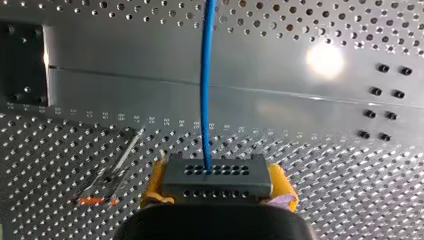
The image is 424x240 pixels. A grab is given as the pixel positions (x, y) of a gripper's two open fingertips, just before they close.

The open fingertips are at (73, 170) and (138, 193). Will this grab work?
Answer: Yes

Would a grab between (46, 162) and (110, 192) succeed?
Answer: No

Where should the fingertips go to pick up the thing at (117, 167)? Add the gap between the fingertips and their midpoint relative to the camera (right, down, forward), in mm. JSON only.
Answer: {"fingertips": [[103, 212], [105, 157]], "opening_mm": 58, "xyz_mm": [-100, 53, 278]}

